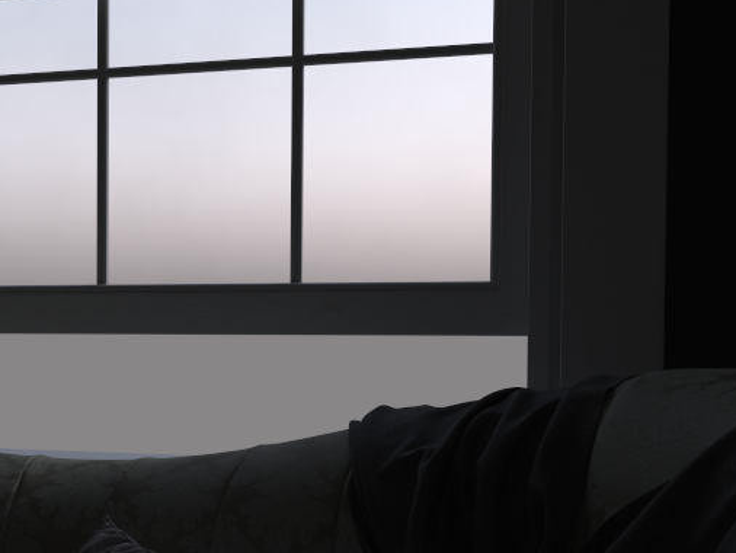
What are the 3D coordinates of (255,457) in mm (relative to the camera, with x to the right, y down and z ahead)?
(-182, 295, 2082)

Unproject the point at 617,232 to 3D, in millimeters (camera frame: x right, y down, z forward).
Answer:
(444, -77, 2396)

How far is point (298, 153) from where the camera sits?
8.63 feet

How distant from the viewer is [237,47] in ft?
8.79

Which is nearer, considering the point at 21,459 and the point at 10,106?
the point at 21,459

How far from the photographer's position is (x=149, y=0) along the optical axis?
2.72m

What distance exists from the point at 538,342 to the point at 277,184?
624 millimetres

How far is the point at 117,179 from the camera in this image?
2720 mm

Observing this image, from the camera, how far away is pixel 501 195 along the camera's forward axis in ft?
8.28

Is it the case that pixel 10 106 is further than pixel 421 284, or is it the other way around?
pixel 10 106

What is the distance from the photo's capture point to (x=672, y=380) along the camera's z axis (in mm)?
1764

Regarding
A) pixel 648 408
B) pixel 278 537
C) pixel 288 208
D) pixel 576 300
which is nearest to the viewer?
pixel 648 408

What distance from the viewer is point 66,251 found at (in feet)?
8.98

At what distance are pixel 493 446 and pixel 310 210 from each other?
94cm

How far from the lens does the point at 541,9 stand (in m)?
2.47

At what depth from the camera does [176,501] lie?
204cm

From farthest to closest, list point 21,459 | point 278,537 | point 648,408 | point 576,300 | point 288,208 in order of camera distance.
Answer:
point 288,208 > point 576,300 > point 21,459 > point 278,537 > point 648,408

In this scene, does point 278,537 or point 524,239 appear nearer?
point 278,537

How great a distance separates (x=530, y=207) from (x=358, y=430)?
25.1 inches

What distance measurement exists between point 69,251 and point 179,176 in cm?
29

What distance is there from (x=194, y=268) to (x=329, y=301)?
31cm

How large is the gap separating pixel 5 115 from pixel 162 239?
0.46m

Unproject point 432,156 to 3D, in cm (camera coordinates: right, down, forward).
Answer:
(12, -23, 258)
